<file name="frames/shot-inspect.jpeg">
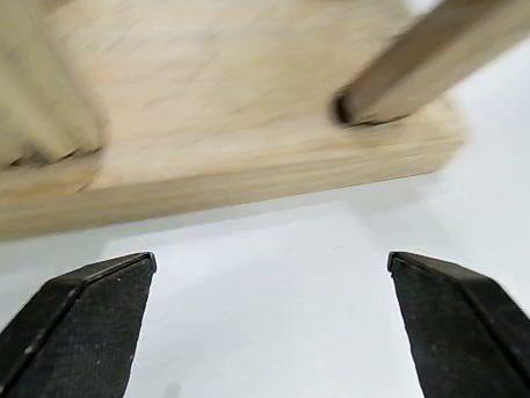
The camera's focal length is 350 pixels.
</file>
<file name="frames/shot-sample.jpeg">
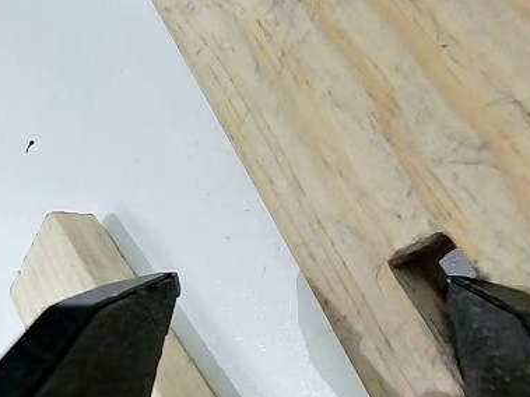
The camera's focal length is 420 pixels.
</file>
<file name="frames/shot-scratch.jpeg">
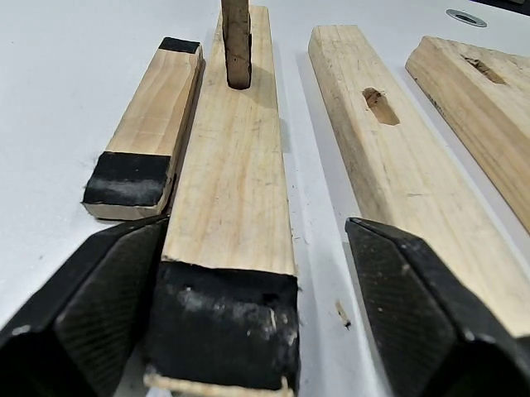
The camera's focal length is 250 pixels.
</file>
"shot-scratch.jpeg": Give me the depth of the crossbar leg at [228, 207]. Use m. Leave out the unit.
0.086
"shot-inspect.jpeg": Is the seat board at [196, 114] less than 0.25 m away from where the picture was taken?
yep
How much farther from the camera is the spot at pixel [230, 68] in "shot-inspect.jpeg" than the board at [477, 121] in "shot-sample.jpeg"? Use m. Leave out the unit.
0.080
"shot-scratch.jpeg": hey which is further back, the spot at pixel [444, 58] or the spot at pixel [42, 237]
spot at pixel [444, 58]
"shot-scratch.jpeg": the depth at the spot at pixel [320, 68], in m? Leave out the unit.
0.172
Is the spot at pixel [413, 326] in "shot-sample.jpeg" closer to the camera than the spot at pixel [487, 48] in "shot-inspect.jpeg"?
yep
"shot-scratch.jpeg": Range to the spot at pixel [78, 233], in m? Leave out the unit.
0.095
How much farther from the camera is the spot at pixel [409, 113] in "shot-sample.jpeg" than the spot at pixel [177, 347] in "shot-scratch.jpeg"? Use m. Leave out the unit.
0.037
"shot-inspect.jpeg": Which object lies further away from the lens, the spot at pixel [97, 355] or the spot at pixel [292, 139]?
spot at pixel [292, 139]
